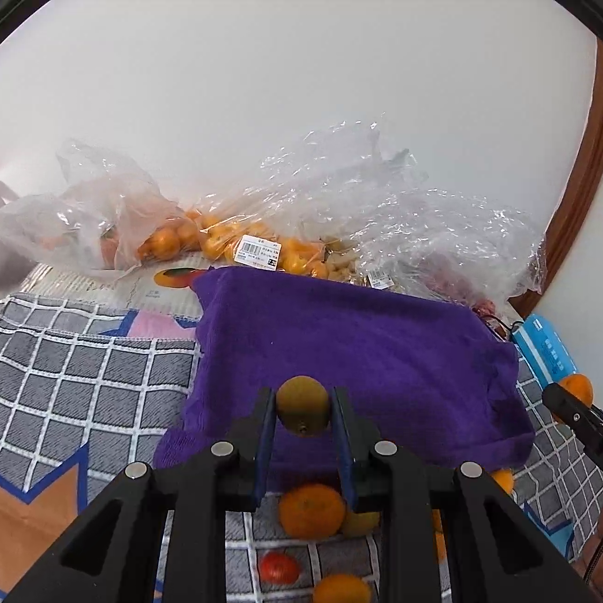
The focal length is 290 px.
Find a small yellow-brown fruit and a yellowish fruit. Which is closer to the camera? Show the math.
Small yellow-brown fruit: at (302, 404), depth: about 11.1 cm
Yellowish fruit: at (360, 522), depth: about 14.8 cm
Compare the depths: 11.1 < 14.8
Closer to the camera: small yellow-brown fruit
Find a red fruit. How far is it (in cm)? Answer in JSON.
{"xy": [278, 566], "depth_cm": 11.9}
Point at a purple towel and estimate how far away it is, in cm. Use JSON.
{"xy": [353, 343], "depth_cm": 29.4}
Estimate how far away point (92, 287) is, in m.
0.26
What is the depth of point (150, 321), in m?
0.25
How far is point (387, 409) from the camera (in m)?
0.24
